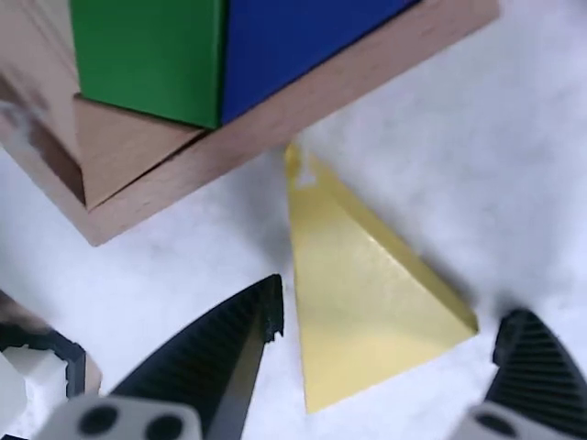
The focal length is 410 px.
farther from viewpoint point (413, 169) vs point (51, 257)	point (51, 257)
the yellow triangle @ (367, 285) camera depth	11.3 cm
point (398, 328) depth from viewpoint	11.8 cm
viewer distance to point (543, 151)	9.1 cm
